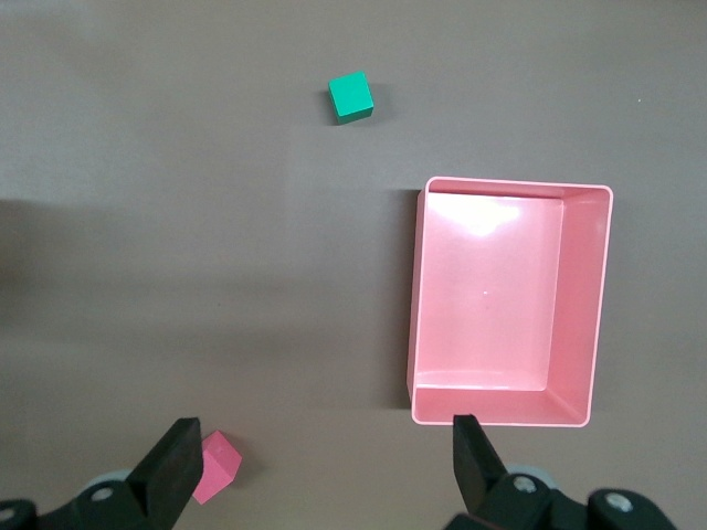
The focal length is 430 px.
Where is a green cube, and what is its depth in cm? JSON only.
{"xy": [351, 97], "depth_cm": 56.1}
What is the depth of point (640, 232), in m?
0.639
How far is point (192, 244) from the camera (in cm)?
62.1
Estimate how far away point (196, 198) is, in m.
0.615
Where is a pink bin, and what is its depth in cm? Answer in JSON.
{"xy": [584, 309], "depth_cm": 58.4}
